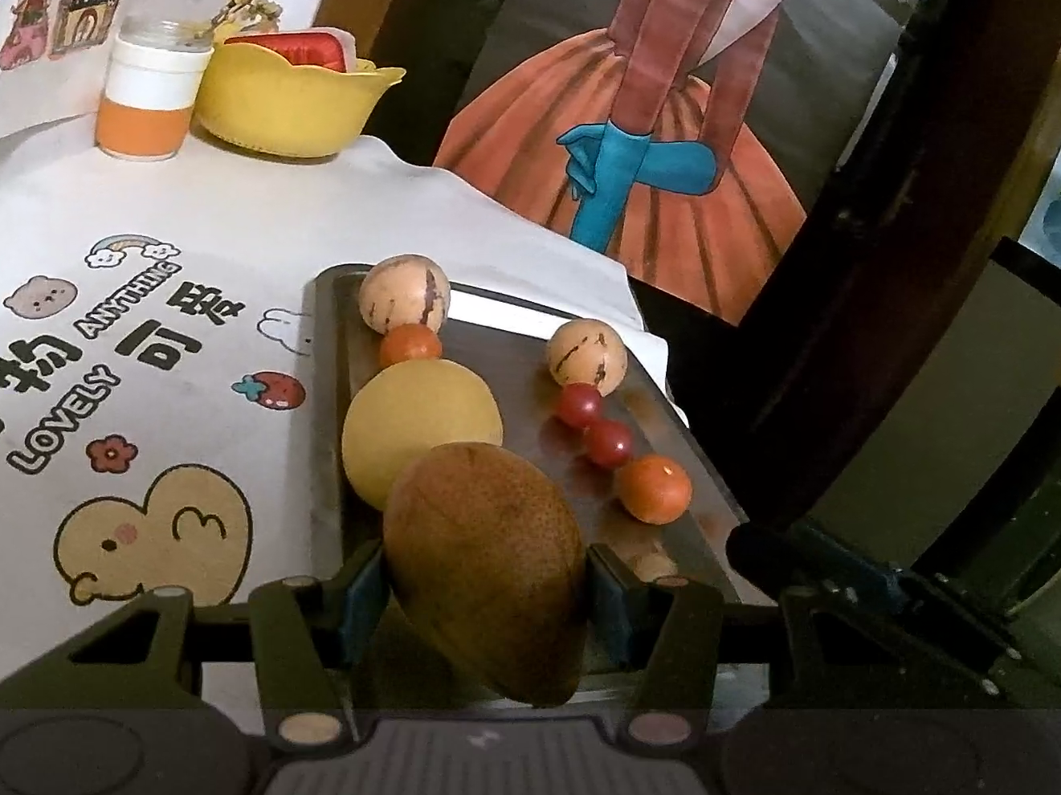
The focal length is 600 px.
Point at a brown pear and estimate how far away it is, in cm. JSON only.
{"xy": [486, 559], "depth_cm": 12.8}
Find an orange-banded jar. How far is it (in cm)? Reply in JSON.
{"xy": [156, 59], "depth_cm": 32.4}
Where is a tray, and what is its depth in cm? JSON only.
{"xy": [343, 523], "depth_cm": 18.6}
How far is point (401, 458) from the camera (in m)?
0.19
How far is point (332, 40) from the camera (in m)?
0.42
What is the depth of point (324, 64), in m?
0.43
